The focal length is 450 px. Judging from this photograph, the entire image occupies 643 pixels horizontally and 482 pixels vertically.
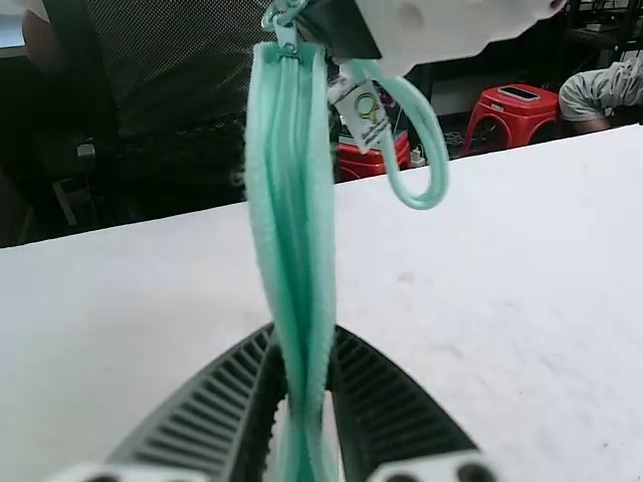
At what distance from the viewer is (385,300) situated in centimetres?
36.2

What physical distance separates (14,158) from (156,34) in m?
0.917

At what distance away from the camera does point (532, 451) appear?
0.847 ft

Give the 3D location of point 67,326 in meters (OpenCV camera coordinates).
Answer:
(-0.197, 0.065, 0.352)

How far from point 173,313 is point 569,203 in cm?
40.3

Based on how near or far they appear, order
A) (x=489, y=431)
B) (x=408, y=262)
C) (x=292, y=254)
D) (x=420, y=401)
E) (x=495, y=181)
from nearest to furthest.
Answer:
(x=420, y=401) → (x=292, y=254) → (x=489, y=431) → (x=408, y=262) → (x=495, y=181)

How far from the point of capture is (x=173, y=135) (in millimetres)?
824

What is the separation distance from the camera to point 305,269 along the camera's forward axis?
119mm

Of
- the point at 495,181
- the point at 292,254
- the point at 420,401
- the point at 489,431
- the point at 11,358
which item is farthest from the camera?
the point at 495,181

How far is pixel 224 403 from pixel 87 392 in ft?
0.840

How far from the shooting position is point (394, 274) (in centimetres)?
38.9

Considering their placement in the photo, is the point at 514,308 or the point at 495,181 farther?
the point at 495,181

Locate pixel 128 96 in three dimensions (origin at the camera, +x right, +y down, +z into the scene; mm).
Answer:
(-363, -272, 850)

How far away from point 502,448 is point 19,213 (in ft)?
5.033

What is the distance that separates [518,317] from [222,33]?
73.4cm

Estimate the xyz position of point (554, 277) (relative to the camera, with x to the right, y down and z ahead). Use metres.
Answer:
(0.193, 0.029, 0.380)

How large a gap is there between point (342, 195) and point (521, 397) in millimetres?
280

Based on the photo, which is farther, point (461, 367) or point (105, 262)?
point (105, 262)

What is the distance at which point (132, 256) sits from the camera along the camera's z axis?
42.1cm

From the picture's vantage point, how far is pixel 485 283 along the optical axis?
1.233 feet

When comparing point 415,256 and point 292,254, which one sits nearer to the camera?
point 292,254

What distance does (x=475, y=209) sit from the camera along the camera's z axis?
47.0 cm

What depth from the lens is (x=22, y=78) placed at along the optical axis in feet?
4.282
